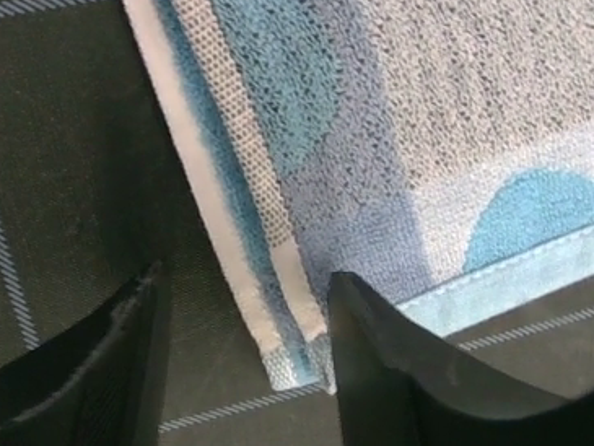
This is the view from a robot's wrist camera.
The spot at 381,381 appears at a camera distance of 9.4 centimeters.
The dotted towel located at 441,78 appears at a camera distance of 15.1 centimeters.
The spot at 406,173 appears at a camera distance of 15.5 centimeters.
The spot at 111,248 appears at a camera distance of 14.7 centimeters.
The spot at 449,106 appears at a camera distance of 15.3 centimeters.
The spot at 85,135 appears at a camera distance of 13.7 centimeters.
